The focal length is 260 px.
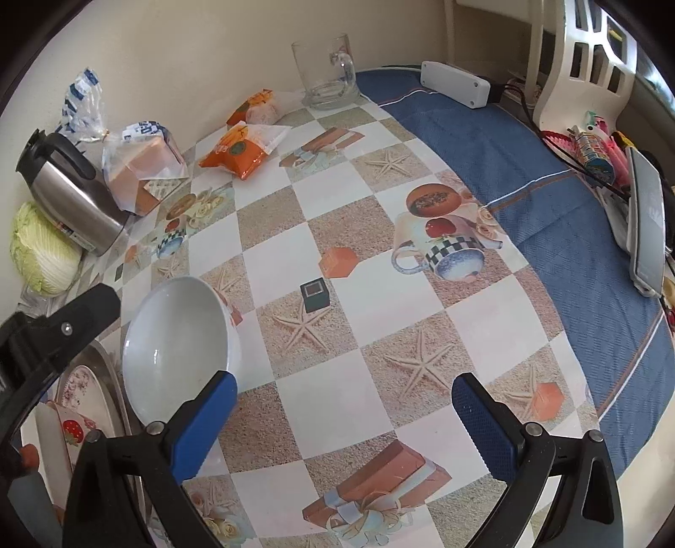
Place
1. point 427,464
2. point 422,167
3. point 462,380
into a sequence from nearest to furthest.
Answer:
point 462,380
point 427,464
point 422,167

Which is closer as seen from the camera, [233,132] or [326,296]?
[326,296]

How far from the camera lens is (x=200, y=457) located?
6.9cm

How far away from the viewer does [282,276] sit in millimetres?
210

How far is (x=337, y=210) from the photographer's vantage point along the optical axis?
226 millimetres

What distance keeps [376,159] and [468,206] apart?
0.108 metres

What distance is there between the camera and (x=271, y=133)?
0.257m

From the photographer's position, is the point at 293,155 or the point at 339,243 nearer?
the point at 339,243

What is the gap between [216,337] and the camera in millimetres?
172

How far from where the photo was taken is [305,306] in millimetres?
196

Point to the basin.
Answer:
[111, 380]

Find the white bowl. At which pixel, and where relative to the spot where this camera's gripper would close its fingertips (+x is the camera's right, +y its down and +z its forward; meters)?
(181, 349), offset (-0.133, 0.006, 0.051)

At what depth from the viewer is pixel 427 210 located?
0.208m

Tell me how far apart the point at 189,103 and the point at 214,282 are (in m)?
0.365

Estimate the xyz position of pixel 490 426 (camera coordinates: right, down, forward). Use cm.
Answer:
(5.0, 4.3, 6.8)

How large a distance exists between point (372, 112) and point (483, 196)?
197mm

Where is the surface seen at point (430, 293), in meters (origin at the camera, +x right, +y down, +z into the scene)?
(0.064, -0.003, 0.181)

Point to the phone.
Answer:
(647,232)

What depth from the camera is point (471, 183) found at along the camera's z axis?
0.692 ft

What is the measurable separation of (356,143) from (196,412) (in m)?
0.295
